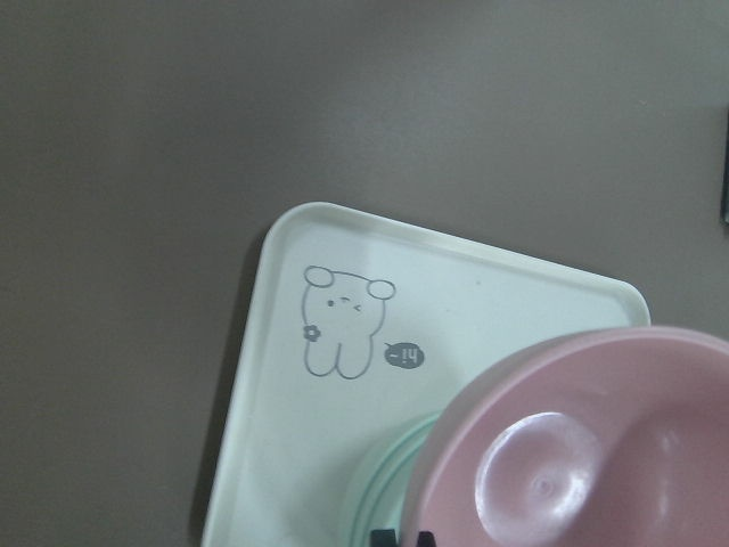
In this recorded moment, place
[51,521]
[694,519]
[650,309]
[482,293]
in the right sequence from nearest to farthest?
[694,519] → [51,521] → [482,293] → [650,309]

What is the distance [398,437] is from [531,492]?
8.3 cm

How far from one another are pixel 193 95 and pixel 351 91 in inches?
3.72

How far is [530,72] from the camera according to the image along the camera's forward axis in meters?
0.39

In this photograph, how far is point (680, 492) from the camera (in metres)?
0.22

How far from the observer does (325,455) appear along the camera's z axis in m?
0.30

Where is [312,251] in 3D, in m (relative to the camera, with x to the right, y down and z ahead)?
(-0.030, -0.015, 0.308)

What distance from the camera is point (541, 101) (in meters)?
0.39

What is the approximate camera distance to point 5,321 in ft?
0.81

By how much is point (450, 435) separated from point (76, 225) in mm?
203

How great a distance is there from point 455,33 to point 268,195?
17.7 centimetres

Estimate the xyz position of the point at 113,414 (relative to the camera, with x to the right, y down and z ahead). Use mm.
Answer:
(-124, 68, 262)

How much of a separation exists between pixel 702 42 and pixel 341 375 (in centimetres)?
44.7

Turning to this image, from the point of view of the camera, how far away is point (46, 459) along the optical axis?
24.9 cm

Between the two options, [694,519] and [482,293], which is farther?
[482,293]

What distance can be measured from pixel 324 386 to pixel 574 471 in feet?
0.46

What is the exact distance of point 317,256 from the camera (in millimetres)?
310

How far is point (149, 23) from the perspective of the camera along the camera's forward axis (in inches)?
10.99

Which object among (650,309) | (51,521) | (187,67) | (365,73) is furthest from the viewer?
(650,309)

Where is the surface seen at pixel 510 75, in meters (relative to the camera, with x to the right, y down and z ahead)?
(0.104, -0.144, 0.379)

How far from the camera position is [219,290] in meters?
0.29

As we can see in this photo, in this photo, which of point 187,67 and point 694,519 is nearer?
point 694,519

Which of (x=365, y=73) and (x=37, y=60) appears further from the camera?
(x=365, y=73)
